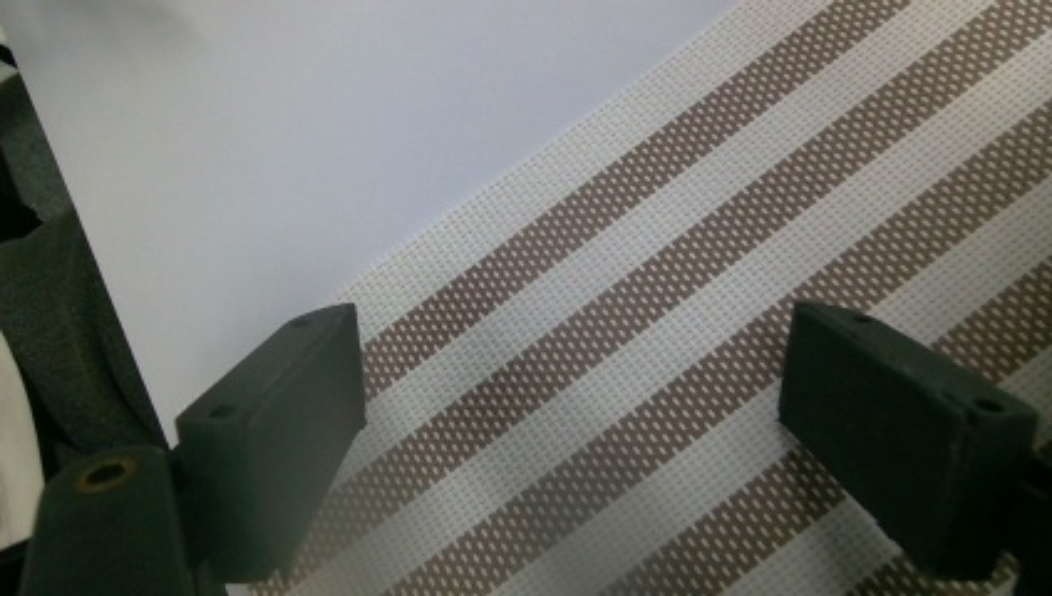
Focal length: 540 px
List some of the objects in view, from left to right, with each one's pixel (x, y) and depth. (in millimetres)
- dark gray cloth: [58, 319], 251 mm
- striped woven placemat: [574, 373], 111 mm

